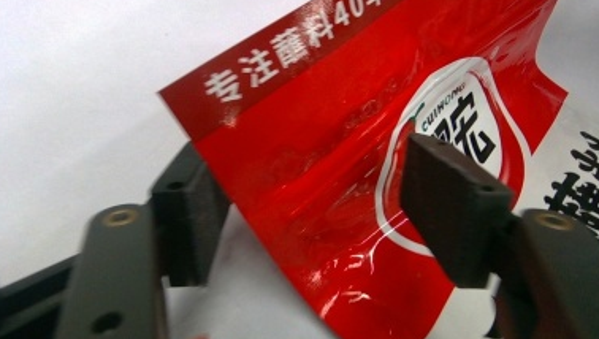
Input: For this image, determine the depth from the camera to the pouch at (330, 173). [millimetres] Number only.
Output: 104
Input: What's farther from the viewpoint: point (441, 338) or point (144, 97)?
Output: point (144, 97)
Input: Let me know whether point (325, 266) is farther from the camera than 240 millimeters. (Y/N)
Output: N
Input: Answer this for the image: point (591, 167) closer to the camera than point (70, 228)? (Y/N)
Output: N
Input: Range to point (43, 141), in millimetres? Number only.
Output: 112
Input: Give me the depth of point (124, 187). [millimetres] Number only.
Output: 110
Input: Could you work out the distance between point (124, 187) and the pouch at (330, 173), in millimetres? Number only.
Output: 66
